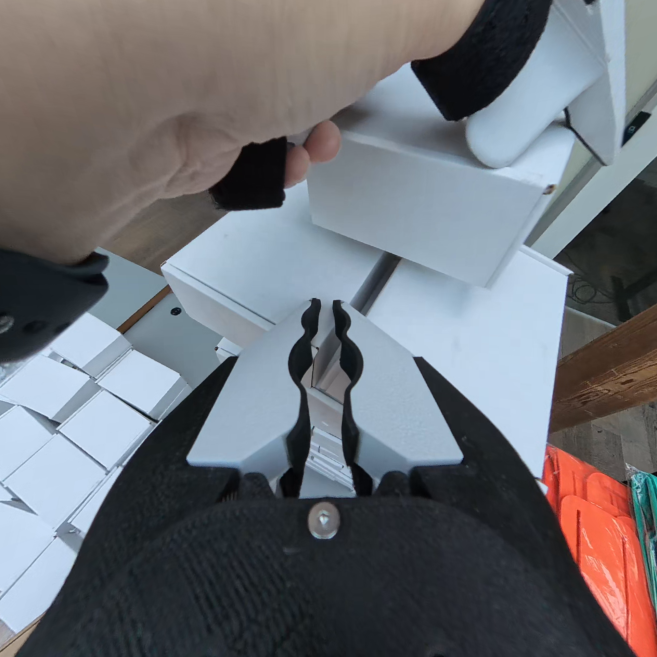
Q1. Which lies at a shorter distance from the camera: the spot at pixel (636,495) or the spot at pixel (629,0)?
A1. the spot at pixel (636,495)

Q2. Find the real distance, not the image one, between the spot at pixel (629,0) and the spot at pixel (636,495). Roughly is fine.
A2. 76 inches

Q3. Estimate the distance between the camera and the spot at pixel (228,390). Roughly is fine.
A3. 3 inches

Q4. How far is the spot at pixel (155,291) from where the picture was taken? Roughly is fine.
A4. 37 inches

